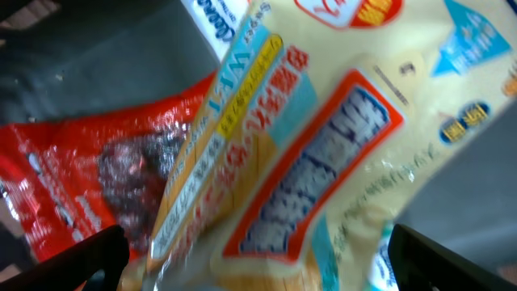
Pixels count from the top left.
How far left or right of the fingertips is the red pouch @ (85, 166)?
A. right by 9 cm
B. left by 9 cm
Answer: B.
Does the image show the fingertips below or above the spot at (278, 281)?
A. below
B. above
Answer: B.
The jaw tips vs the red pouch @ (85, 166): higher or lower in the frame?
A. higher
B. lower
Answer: B.
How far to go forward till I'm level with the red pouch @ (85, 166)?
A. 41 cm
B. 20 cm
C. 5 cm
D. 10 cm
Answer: C.
